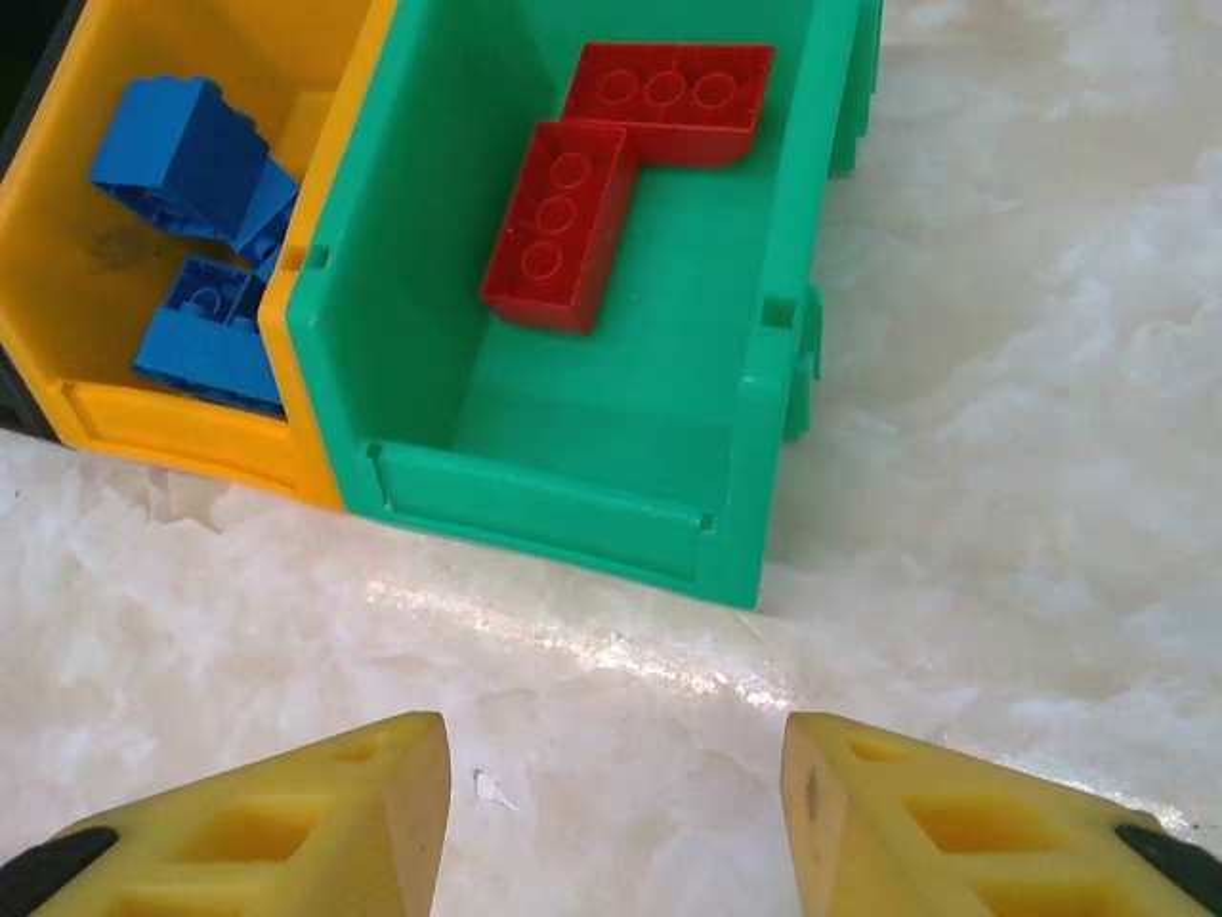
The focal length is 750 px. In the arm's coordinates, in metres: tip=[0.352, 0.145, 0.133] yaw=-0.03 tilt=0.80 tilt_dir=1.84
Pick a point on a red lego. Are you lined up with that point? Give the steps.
Red lego: at (690, 100)
Where the gripper would land if it went straight down: (742, 725)
Error right in the image ≈ -0.003 m
Error up in the image ≈ 0.187 m
Image right, in the arm's axes = (cos(yaw), sin(yaw)) = (cos(-0.03), sin(-0.03)) = (1.000, -0.030)
Image up, in the arm's axes = (-sin(yaw), cos(yaw)) = (0.030, 1.000)
Move = error right × image right + error up × image up = -0.003 × (1.000, -0.030) + 0.187 × (0.030, 1.000) = (0.003, 0.187) m
New position = tip + move = (0.352, 0.145) + (0.003, 0.187) = (0.355, 0.332) m
Distance to move = √(0.003² + 0.187²) = 0.187 m
Lined up (within 0.02 m)? 0.187 ≥ 0.02, so no
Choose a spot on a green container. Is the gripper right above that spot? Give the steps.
Green container: at (617, 449)
Where the gripper would land if it went straight down: (742, 725)
Error right in the image ≈ -0.033 m
Error up in the image ≈ 0.081 m
Image right, in the arm's axes = (cos(yaw), sin(yaw)) = (cos(-0.03), sin(-0.03)) = (1.000, -0.030)
Image up, in the arm's axes = (-sin(yaw), cos(yaw)) = (0.030, 1.000)
Move = error right × image right + error up × image up = -0.033 × (1.000, -0.030) + 0.081 × (0.030, 1.000) = (-0.031, 0.082) m
New position = tip + move = (0.352, 0.145) + (-0.031, 0.082) = (0.321, 0.227) m
Distance to move = √((-0.031)² + 0.082²) = 0.088 m
Lined up (within 0.02 m)? 0.088 ≥ 0.02, so no
